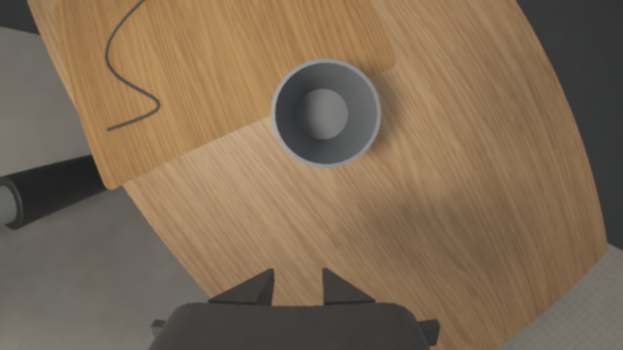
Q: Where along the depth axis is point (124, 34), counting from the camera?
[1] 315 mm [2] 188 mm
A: 1
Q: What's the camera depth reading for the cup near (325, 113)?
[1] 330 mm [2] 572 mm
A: 1
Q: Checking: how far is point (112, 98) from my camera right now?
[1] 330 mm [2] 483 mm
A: 1
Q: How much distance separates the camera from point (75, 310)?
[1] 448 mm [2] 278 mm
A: 1
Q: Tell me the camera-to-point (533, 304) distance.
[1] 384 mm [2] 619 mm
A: 1
